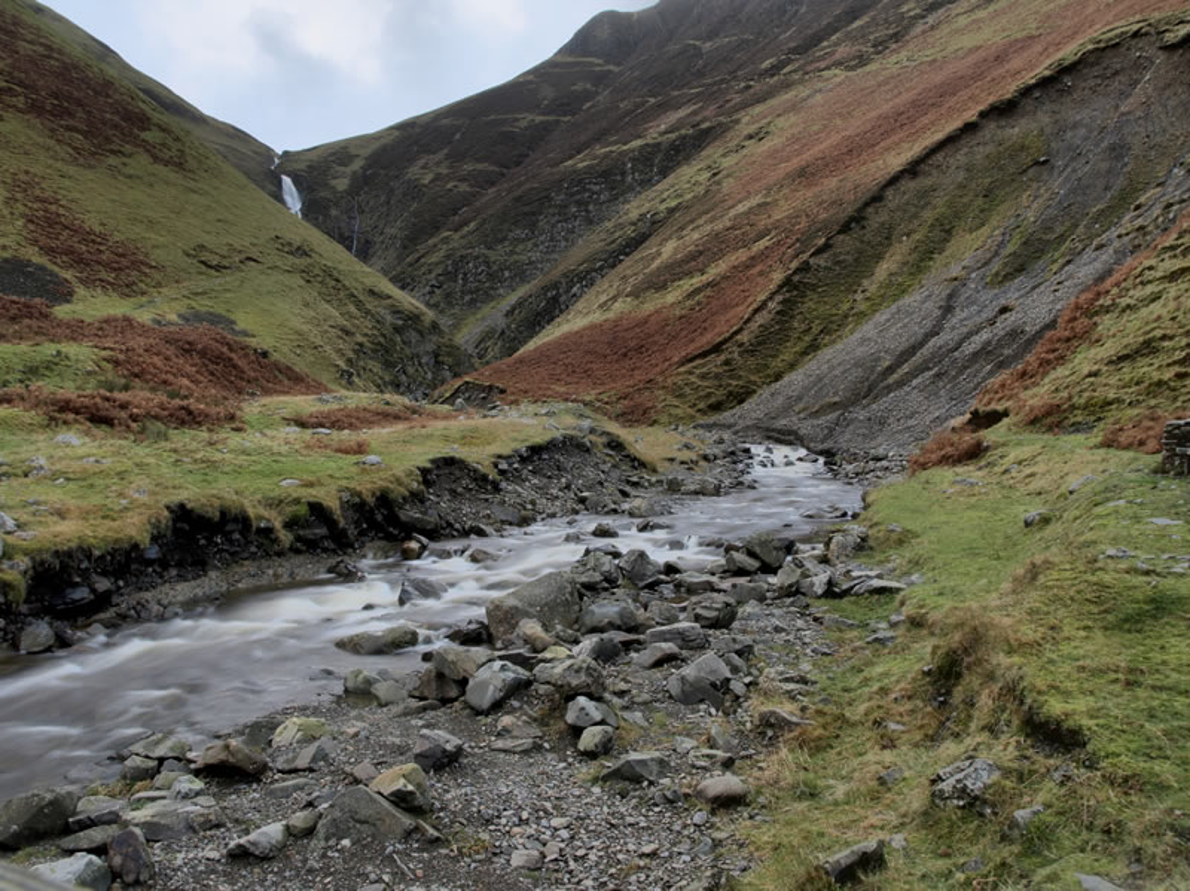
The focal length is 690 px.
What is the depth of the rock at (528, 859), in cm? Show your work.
Opposite edges: (509, 858), (543, 860)
Physical size ≈ 28.6 cm
Apparent size = sqrt((543 - 509)^2 + (860 - 858)^2) = 34 px
Depth = focal length * physical size / apparent size = 690 * 28.6 / 34 = 580.4 cm
